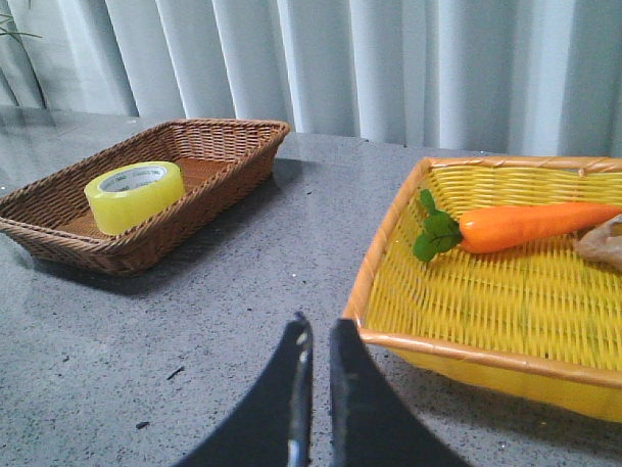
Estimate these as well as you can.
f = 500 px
camera distance: point (463, 296) less than the yellow basket at (392, 342)?
a: Yes
b: No
b: No
camera distance: the orange carrot at (525, 227) less than point (541, 113)?
a: No
b: Yes
b: Yes
camera distance: point (336, 301) less than point (605, 451)?
a: No
b: Yes
a: No
Say how far the yellow basket at (392, 342) is from the orange carrot at (525, 227).
a: 2.6 in
b: 4.7 in
c: 14.6 in
d: 8.3 in
d: 8.3 in
Work out how far point (106, 310) is from the camera's viewpoint.
a: 19.0 in
b: 35.8 in
a: 19.0 in
What's the camera depth reading for point (251, 329)?
a: 17.0 in
b: 29.5 in
a: 17.0 in
What's the distance to point (179, 316) from the camera position?
a: 8.6 in
b: 18.1 in
b: 18.1 in
